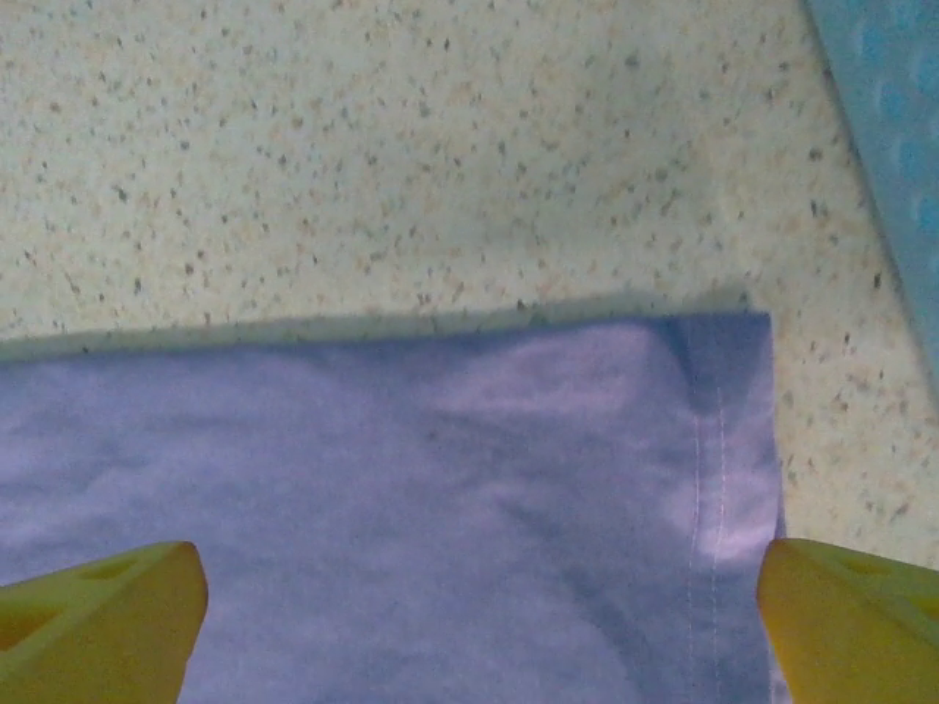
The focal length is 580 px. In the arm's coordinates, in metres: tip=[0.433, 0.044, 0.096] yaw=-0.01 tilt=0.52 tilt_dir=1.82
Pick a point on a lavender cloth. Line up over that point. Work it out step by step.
Lavender cloth: pixel (530, 517)
Where the gripper would land: (518, 482)
Error right in the picture ≈ 0.003 m
Error up in the picture ≈ -0.010 m
Picture right, in the arm's axes = (cos(yaw), sin(yaw)) = (cos(-0.01), sin(-0.01)) = (1.000, -0.010)
Picture up, in the arm's axes = (-sin(yaw), cos(yaw)) = (0.010, 1.000)
Move = error right · picture right + error up · picture up = 0.003 · (1.000, -0.010) + (-0.010) · (0.010, 1.000) = (0.003, -0.010) m
Goal = tip + move = (0.433, 0.044) + (0.003, -0.010) = (0.436, 0.034) m
Length of the move = √(0.003² + (-0.010)²) = 0.010 m
Lined up before the move (within 0.02 m)? 0.010 < 0.02, so yes
